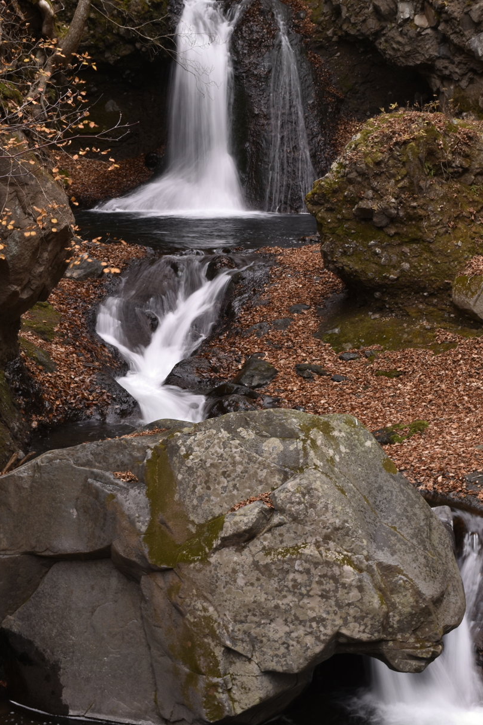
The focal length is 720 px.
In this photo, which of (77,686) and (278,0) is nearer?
(77,686)

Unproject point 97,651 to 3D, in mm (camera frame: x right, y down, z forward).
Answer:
(-1205, 2409, 5968)

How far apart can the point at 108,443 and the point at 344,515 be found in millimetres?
2205

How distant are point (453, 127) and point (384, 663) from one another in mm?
9236

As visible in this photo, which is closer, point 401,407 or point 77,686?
point 77,686

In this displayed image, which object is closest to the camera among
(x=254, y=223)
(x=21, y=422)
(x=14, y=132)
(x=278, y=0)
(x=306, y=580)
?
(x=306, y=580)

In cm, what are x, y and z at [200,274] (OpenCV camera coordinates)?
(-82, -178, 1446)

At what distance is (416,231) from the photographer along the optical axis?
39.3 feet

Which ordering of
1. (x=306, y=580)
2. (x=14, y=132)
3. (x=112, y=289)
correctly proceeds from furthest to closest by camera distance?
(x=112, y=289)
(x=14, y=132)
(x=306, y=580)

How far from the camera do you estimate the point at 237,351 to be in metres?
12.6

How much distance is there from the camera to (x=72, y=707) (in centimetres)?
593

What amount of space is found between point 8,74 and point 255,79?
557 inches

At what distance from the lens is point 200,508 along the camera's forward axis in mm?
5745

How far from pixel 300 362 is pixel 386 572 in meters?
6.55

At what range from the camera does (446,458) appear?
8.38 meters

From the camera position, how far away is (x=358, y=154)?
39.1ft

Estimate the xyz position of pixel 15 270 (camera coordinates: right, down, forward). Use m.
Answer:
(-2.40, -0.98, 7.54)

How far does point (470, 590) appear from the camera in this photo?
6810 mm

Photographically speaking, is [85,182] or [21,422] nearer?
[21,422]

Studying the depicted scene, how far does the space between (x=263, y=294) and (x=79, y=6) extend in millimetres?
5930

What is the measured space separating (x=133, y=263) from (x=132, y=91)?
1097cm

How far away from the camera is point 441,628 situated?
5.71m

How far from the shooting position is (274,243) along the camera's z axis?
1642 cm
